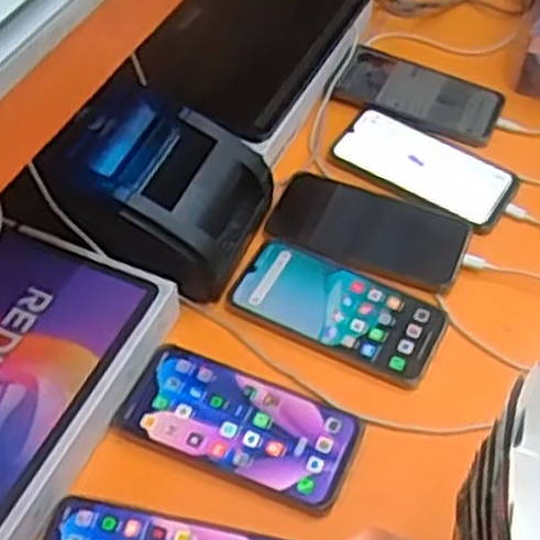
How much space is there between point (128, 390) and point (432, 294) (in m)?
0.258

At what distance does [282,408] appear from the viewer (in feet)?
2.169

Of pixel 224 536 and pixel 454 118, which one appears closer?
pixel 224 536

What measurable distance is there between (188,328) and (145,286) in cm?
5.8

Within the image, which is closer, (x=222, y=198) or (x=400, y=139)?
(x=222, y=198)

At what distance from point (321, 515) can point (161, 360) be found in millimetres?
171

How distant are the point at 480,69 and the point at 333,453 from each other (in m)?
0.482

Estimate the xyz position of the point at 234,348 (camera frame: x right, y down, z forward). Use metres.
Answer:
(-0.027, 0.062, 0.706)

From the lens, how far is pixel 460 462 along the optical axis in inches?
25.35

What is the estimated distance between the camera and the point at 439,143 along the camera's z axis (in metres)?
0.828

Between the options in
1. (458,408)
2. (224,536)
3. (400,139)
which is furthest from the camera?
(400,139)

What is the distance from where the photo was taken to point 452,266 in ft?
2.443

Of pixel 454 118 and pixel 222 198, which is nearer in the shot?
pixel 222 198

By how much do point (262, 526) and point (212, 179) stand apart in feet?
0.905

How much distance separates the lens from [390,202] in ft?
2.599

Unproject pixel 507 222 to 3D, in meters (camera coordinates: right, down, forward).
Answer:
(0.214, -0.042, 0.770)

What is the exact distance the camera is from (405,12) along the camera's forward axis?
956mm

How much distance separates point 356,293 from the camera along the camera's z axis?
28.47 inches

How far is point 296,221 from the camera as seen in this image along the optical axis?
2.539ft

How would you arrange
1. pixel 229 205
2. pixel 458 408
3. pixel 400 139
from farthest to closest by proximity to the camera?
pixel 400 139 > pixel 229 205 > pixel 458 408

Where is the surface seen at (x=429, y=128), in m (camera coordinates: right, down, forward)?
(0.158, -0.140, 0.848)

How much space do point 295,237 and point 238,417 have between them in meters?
0.177

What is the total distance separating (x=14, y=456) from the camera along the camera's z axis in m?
0.595
